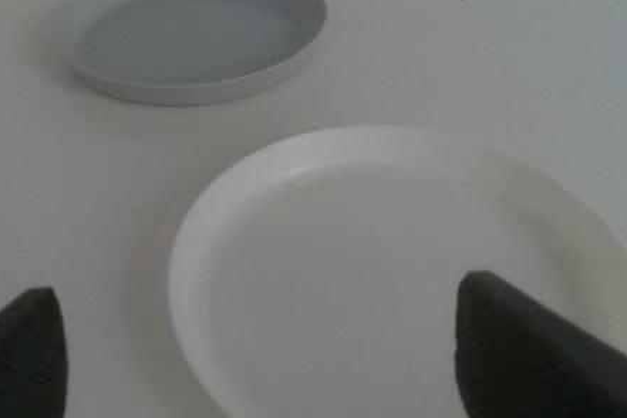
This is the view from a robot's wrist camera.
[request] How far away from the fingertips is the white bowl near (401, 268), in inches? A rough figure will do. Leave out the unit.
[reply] 7
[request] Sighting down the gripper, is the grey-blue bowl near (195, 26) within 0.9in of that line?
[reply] No
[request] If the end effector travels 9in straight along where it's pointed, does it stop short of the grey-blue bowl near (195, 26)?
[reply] Yes
